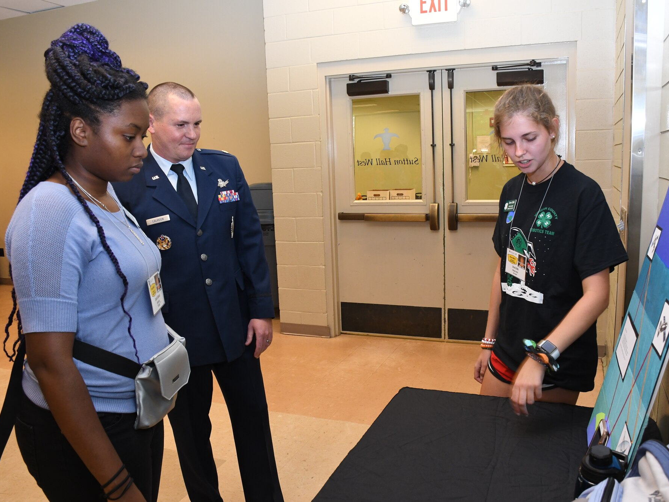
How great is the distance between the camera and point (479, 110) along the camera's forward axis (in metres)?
3.87

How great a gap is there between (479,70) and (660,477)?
359 cm

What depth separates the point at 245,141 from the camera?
5.13 meters

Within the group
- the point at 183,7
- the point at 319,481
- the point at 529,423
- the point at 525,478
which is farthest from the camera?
the point at 183,7

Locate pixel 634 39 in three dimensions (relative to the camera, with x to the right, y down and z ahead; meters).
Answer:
(0.94, -0.66, 1.68)

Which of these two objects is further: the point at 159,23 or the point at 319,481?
the point at 159,23

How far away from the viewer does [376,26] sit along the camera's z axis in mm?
3872

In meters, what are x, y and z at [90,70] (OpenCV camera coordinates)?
(-0.53, -0.39, 1.18)

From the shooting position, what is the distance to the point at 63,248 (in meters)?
1.10

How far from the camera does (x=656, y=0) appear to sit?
159 centimetres

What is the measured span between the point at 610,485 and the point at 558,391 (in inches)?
32.5

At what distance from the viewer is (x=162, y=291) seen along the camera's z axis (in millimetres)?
1494

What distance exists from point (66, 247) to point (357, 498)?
0.75 meters

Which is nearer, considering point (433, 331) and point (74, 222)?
point (74, 222)

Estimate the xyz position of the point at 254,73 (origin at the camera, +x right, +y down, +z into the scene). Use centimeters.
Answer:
(-73, -162, 496)

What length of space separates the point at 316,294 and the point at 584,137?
2.25m

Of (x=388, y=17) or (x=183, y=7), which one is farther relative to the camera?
(x=183, y=7)

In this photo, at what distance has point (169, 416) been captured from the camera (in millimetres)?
1849

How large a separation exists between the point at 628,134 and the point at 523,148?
711mm

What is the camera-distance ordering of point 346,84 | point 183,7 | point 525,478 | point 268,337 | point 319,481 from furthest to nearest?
point 183,7 > point 346,84 > point 319,481 > point 268,337 > point 525,478

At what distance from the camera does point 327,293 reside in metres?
4.35

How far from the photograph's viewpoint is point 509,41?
3.58 metres

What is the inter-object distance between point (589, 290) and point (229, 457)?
1920 mm
